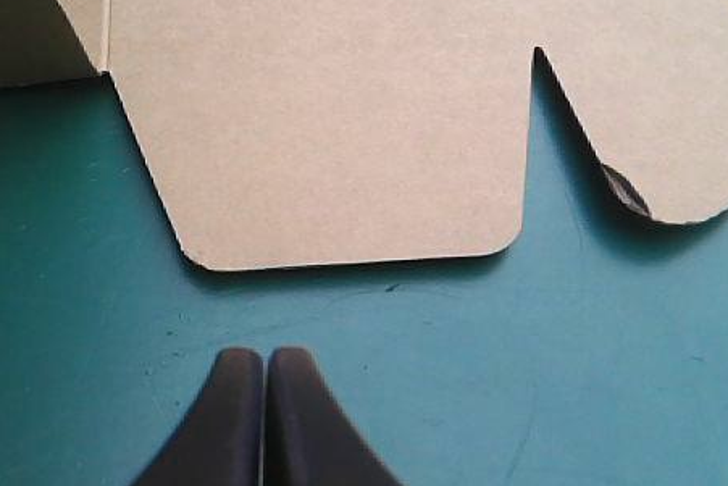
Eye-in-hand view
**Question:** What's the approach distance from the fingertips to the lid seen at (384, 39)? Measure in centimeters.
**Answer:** 24.6 cm

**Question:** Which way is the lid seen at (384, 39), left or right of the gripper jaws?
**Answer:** right

